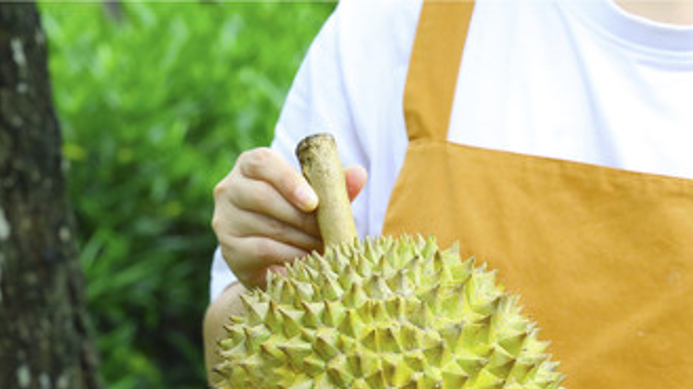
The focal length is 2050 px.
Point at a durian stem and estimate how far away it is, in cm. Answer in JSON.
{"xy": [327, 188], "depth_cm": 126.4}
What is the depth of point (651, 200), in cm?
133.3
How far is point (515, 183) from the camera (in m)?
1.368
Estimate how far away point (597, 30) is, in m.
1.375
